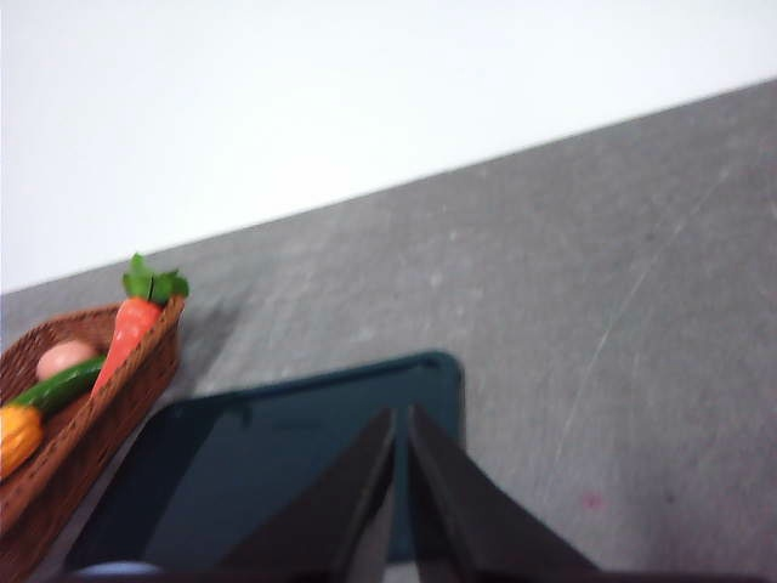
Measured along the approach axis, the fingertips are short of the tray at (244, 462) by 212 mm.
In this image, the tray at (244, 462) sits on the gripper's left.
